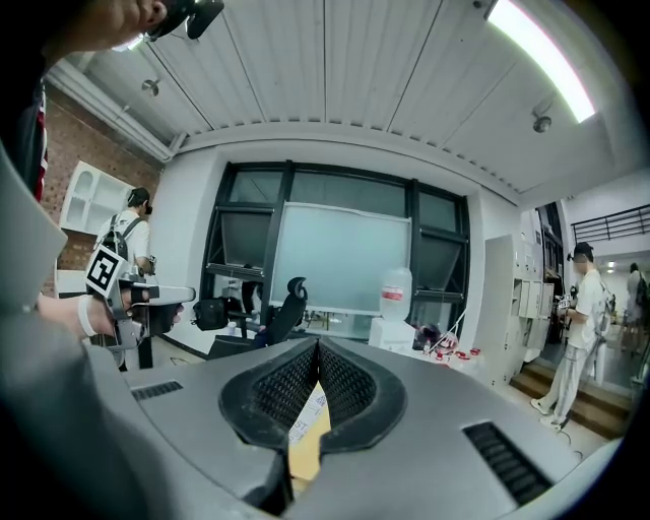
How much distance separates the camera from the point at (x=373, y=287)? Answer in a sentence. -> It's roughly 1.75 m from the lens.
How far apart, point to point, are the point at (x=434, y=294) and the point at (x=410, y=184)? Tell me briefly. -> Somewhere around 1.46 m.
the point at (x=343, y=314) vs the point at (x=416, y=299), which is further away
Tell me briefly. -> The point at (x=343, y=314).
